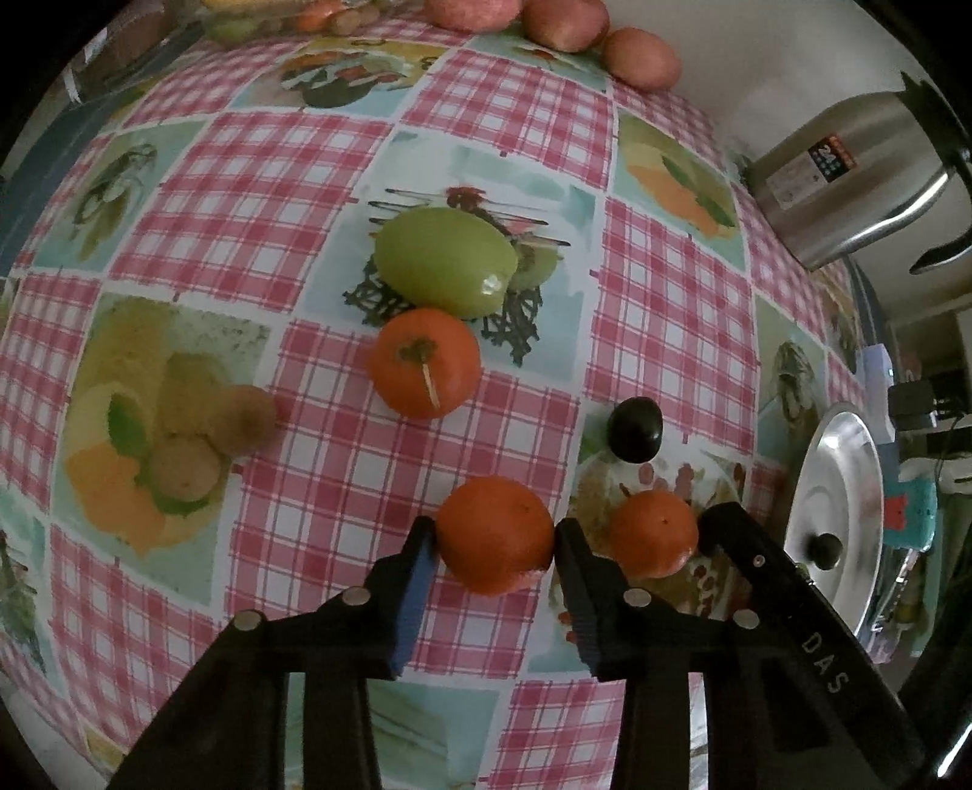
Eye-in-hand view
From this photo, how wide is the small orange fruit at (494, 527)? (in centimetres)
3.6 centimetres
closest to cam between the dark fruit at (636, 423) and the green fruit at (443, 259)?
The green fruit
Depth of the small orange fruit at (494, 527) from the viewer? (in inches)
4.2 inches
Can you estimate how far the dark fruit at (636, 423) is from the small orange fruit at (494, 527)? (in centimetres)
7.0 centimetres
